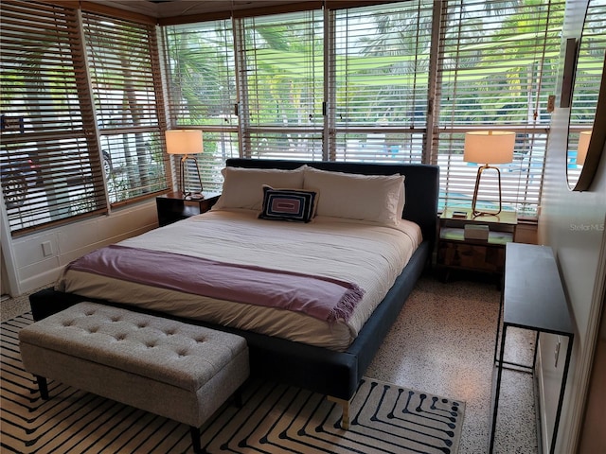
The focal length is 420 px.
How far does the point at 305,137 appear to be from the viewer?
4395 mm

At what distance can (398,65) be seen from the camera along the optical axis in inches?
151

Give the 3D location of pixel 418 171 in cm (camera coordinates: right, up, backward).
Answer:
(100, 48, -366)

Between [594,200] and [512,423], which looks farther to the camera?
[512,423]

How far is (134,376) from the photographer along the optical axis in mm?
1863

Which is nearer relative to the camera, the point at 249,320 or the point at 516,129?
the point at 249,320

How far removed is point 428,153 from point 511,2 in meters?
1.33

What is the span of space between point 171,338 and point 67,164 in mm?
2658

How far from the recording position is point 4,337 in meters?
2.90

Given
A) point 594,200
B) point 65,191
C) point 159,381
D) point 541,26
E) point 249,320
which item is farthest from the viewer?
point 65,191

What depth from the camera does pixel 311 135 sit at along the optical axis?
4375 mm

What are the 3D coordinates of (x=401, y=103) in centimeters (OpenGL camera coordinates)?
(90, 114, -391)

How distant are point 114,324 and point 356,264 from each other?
4.48 feet

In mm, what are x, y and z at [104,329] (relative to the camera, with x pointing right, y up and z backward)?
(-980, -508, -2096)

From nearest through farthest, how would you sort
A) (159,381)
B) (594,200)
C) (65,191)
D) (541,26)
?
(594,200), (159,381), (541,26), (65,191)

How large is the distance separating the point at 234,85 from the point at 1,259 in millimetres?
2739

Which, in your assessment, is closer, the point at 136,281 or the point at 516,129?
the point at 136,281

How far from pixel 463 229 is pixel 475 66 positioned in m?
1.41

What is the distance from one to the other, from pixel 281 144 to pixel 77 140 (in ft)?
6.44

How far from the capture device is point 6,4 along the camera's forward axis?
10.9 feet

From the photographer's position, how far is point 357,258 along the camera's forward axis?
8.68 ft

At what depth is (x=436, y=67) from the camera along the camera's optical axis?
3.72 metres

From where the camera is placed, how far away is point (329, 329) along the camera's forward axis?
6.53ft
